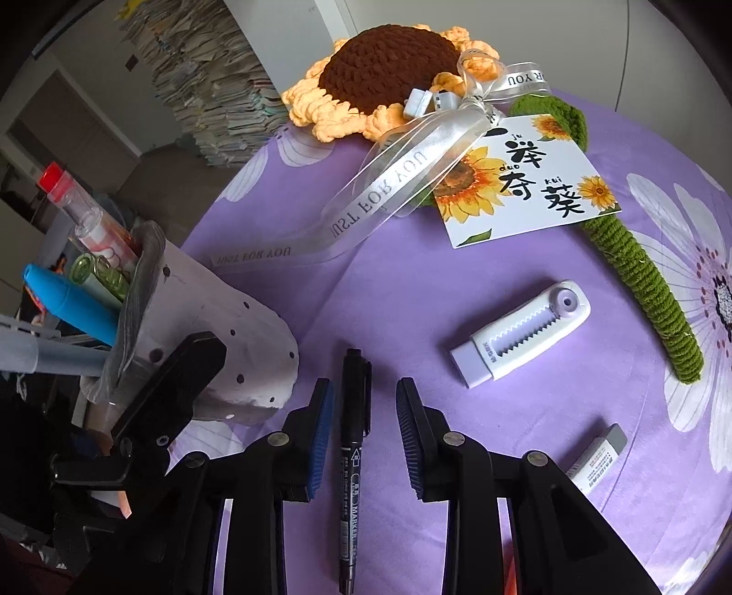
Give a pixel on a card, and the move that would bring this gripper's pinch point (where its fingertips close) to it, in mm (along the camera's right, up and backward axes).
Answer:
[525,179], offset (87, 109, 7)

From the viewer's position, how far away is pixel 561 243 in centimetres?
13.2

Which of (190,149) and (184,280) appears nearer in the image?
(184,280)

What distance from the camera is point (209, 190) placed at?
47.13 inches

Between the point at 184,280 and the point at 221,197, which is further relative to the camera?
the point at 221,197

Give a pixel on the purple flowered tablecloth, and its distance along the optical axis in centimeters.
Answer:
[411, 284], 14.9 centimeters

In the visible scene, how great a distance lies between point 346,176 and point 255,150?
1.070 meters

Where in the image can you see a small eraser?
[599,458]

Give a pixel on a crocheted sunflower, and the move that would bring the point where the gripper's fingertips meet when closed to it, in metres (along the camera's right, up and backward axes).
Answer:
[388, 73], offset (0.017, 0.214, -0.024)

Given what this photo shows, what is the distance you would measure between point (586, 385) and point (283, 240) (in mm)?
206

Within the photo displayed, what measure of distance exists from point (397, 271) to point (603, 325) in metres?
0.122

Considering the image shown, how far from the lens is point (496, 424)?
0.113 metres

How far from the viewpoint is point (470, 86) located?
0.408ft

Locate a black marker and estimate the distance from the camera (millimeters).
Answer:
(352, 458), 107 millimeters

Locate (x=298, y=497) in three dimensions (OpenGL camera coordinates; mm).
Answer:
(-18, -52, -65)

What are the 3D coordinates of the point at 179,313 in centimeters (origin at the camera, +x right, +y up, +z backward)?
(-6.5, 0.0, -8.5)

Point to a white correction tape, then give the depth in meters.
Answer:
(521,334), 0.113 meters

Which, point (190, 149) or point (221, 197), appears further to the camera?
point (190, 149)

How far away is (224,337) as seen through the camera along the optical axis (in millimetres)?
105

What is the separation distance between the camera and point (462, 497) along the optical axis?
53mm

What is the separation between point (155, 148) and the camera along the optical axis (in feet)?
6.477

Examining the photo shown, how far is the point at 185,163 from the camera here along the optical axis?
1.483 m

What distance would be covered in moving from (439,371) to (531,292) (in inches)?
2.54
